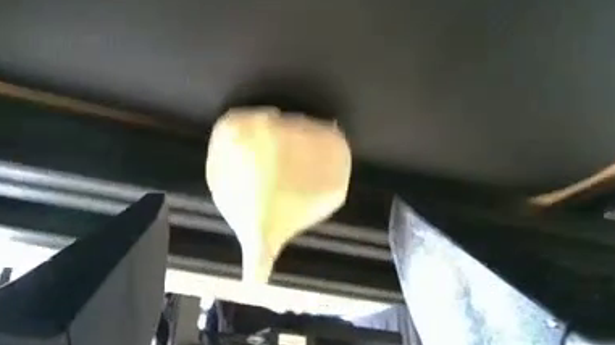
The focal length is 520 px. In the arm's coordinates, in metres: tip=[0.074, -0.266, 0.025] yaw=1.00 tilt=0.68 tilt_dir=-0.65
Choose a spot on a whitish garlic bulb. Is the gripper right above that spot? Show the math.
Whitish garlic bulb: at (275, 173)
Going straight down, the gripper lands at: (282, 191)
Offset right in the picture ≈ -0.002 m
Offset up in the picture ≈ 0.001 m
Picture right, in the arm's axes = (cos(yaw), sin(yaw)) = (cos(1.00), sin(1.00)) = (0.540, 0.841)
Picture up, in the arm's axes = (-sin(yaw), cos(yaw)) = (-0.841, 0.540)
Move = offset right · picture right + offset up · picture up = -0.002 · (0.540, 0.841) + 0.001 · (-0.841, 0.540) = (-0.002, -0.001) m
Target = tip + move = (0.074, -0.266) + (-0.002, -0.001) = (0.072, -0.267) m
Length of the move = √((-0.002)² + (-0.001)²) = 0.002 m
Lined up (within 0.02 m)? 0.002 < 0.02, so yes
